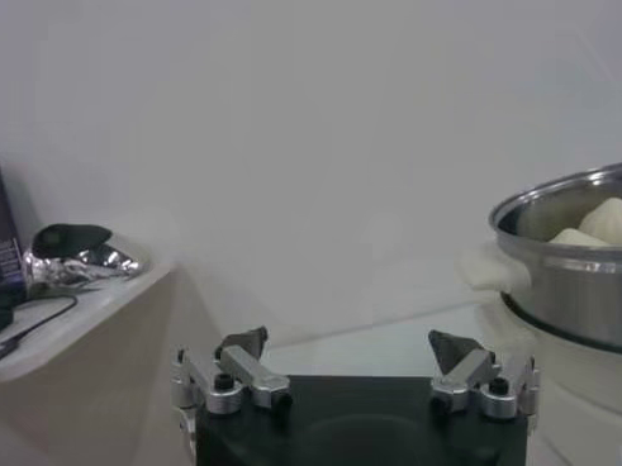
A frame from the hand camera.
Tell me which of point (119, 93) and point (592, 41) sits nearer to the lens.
point (592, 41)

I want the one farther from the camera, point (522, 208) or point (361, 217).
point (361, 217)

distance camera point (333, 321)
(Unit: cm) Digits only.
74.0

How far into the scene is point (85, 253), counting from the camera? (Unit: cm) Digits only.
67.8

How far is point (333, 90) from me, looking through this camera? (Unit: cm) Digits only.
65.6

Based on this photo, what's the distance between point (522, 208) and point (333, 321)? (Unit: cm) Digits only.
40.5

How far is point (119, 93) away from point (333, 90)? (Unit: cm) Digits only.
35.3

